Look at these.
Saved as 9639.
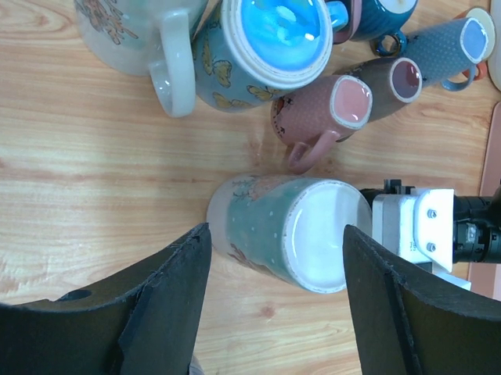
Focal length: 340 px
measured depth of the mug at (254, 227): 9.3 in
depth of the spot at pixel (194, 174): 12.7 in
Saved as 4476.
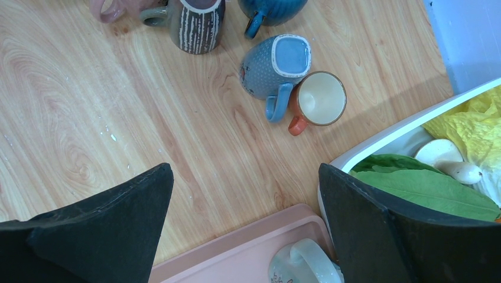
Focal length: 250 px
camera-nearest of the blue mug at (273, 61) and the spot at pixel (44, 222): the spot at pixel (44, 222)
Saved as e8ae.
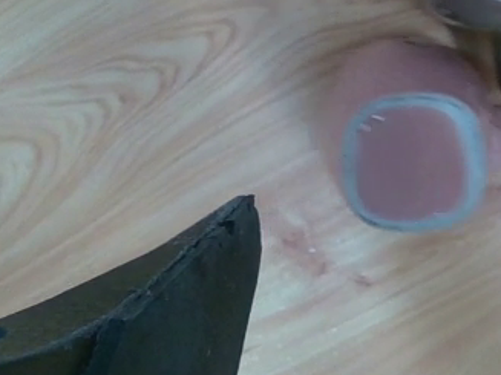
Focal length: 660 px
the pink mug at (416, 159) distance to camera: 7.5 in
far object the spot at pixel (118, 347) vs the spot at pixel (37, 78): the spot at pixel (37, 78)
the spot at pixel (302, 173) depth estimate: 11.5 in
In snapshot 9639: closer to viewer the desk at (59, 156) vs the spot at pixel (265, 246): the spot at pixel (265, 246)
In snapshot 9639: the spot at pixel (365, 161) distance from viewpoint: 15.6 in
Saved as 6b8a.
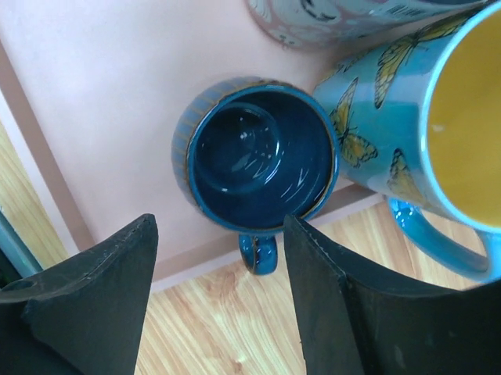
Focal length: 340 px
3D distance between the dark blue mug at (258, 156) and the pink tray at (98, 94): 4.1 in
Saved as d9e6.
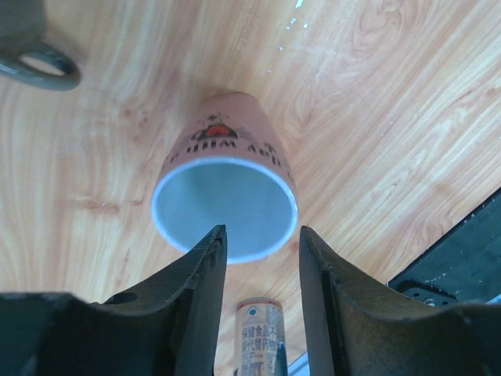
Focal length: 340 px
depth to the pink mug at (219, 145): 5.7 in
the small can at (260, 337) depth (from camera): 12.8 in
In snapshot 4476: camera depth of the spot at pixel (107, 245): 3.1 in
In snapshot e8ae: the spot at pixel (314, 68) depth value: 11.0 in
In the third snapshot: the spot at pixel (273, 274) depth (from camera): 12.2 in
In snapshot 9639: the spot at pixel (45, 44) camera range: 10.9 in
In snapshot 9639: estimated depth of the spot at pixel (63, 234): 11.3 in
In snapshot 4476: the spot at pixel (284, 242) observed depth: 13.1 in
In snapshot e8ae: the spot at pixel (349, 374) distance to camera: 12.4 in
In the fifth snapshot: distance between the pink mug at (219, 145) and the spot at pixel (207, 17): 3.4 in
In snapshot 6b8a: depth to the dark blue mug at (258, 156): 8.1 in
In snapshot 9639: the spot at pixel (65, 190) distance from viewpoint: 11.2 in
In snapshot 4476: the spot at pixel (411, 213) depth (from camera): 2.9 in
